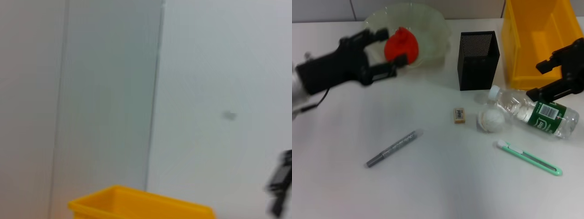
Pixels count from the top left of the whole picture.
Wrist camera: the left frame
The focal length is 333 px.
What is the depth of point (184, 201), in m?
0.56
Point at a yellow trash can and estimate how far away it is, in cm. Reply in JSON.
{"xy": [141, 211], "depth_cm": 58.4}
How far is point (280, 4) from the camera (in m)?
0.78
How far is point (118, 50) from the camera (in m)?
0.70
